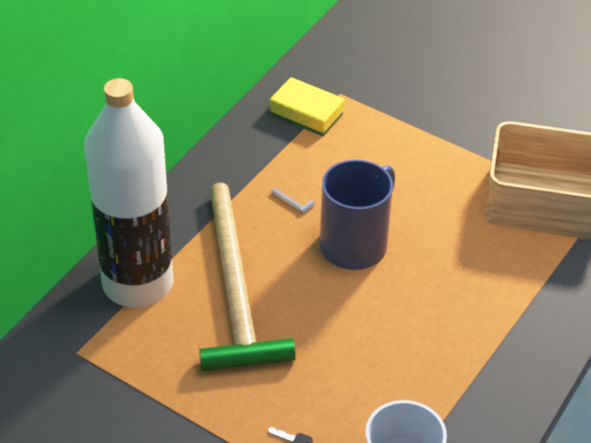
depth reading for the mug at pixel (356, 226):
1.65 metres
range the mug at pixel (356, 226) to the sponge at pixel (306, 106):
0.29 metres
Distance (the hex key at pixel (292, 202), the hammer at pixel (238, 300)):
0.20 metres
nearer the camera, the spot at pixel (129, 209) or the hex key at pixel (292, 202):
the spot at pixel (129, 209)
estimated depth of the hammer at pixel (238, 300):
1.63 metres
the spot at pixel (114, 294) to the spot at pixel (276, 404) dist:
0.25 metres
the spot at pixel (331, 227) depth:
1.66 metres
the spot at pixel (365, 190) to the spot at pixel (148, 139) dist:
0.34 metres
